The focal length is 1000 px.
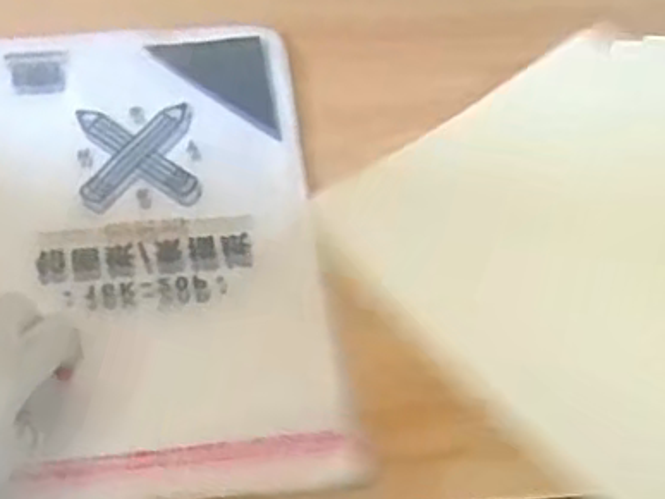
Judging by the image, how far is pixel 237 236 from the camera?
0.590 m

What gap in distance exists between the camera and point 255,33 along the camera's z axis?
26.10 inches

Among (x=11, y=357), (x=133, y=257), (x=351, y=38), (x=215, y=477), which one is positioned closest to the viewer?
(x=11, y=357)

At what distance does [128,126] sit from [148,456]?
0.704 ft

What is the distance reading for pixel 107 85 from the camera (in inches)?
25.07

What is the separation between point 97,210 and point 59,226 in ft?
0.080

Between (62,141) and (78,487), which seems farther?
(62,141)

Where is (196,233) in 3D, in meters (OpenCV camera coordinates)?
(-0.080, -0.010, 0.590)

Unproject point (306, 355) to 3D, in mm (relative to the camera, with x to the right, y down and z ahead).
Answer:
(-14, 59, 556)

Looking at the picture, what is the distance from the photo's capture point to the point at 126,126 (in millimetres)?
623

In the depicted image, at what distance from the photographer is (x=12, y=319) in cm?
48.6

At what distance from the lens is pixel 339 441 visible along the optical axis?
53.6 cm

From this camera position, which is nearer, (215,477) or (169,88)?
(215,477)

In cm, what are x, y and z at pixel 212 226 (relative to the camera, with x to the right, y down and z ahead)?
(-7.1, -1.4, 59.3)

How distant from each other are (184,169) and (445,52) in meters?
0.230

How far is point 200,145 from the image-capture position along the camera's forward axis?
62.1 cm

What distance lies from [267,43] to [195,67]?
0.051 m

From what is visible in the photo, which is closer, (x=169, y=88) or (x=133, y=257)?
(x=133, y=257)

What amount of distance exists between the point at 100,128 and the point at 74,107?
2.3 centimetres

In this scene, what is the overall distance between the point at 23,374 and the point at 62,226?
136 millimetres

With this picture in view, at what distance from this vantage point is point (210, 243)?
587 mm

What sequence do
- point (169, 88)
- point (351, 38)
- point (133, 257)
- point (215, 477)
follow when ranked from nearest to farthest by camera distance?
point (215, 477)
point (133, 257)
point (169, 88)
point (351, 38)

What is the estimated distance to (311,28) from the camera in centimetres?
74.0
